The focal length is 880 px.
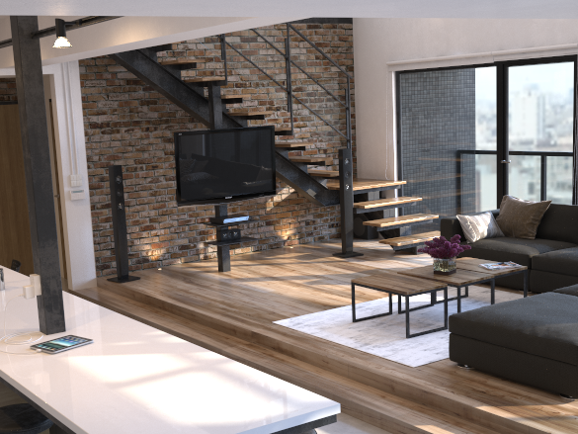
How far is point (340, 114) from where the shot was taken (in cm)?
985

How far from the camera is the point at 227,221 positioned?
895 centimetres

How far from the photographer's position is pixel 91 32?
21.7ft

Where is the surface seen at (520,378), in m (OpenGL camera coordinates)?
(1.38, -0.97, -5.30)

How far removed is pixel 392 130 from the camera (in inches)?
421

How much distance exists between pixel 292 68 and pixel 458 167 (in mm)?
2197

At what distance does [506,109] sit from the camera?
9360mm

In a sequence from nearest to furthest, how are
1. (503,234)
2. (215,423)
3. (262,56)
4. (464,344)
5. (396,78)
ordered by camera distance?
(215,423) → (464,344) → (503,234) → (262,56) → (396,78)

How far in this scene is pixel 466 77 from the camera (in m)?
9.74

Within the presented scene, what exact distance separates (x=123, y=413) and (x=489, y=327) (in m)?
3.01

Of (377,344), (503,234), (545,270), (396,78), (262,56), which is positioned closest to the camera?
(377,344)

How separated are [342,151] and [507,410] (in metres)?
5.20

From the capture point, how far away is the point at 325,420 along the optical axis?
3067mm

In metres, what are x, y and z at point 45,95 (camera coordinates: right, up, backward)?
(-2.86, 1.43, -10.23)

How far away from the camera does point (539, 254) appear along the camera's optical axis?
25.1 feet

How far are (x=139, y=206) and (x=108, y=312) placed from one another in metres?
5.03

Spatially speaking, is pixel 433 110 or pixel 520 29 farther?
pixel 433 110

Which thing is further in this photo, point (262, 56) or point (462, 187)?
point (462, 187)

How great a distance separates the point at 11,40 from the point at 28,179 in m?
0.71

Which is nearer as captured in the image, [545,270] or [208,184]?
[545,270]

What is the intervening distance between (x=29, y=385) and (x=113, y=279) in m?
5.72

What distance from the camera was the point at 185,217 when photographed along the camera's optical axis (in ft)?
32.5

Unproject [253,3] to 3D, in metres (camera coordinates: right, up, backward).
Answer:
(-0.10, 0.61, -2.55)
